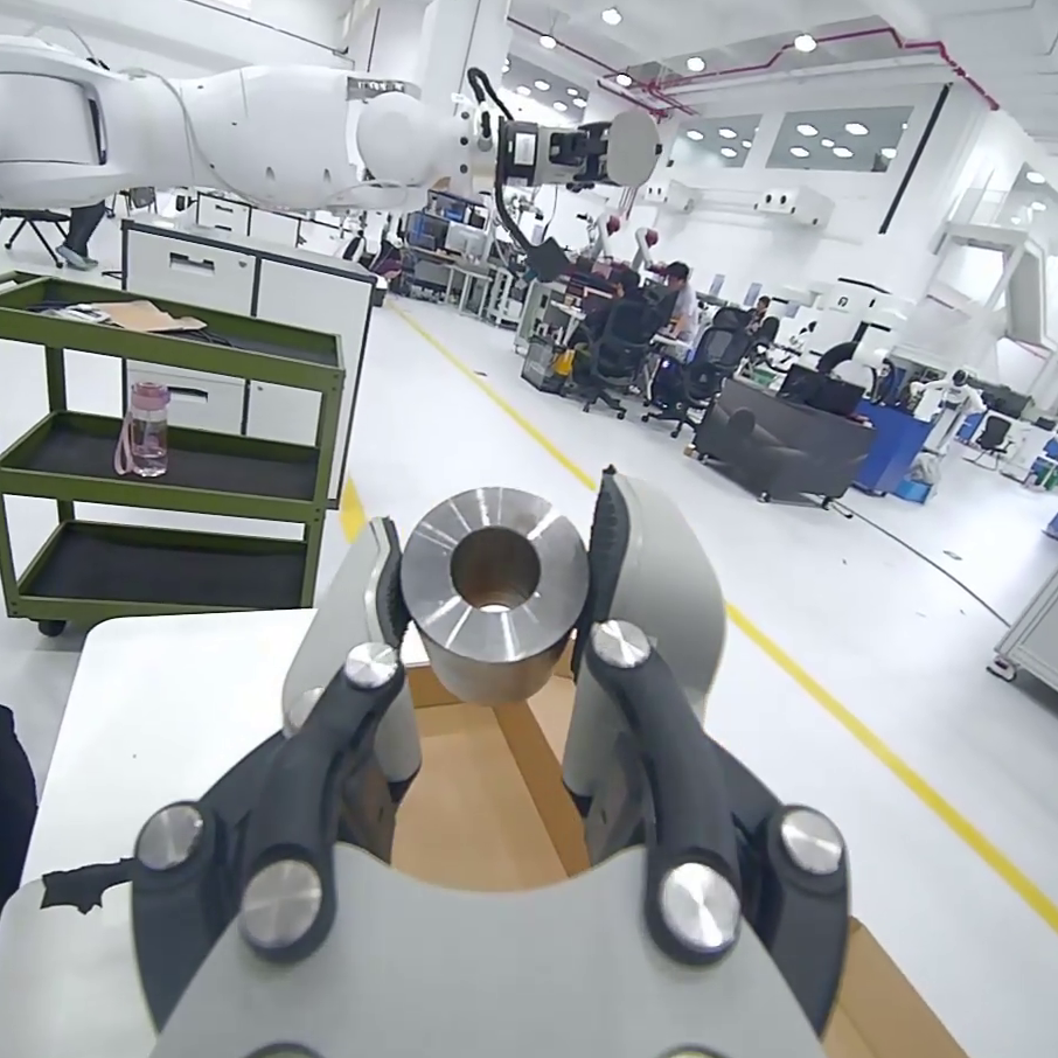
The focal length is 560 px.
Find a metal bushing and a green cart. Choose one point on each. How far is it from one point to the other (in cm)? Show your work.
Metal bushing: at (495, 576), depth: about 12.4 cm
Green cart: at (91, 571), depth: about 133.3 cm
Difference across the image: about 103.5 cm
Depth difference = 133.3 - 12.4 = 120.9 cm
Distance = sqrt(difference across the image^2 + depth difference^2) = sqrt(103.5^2 + 120.9^2) = 159.2 cm
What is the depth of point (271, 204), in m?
0.51
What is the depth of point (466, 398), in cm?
361.6
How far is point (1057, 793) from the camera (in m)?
1.68
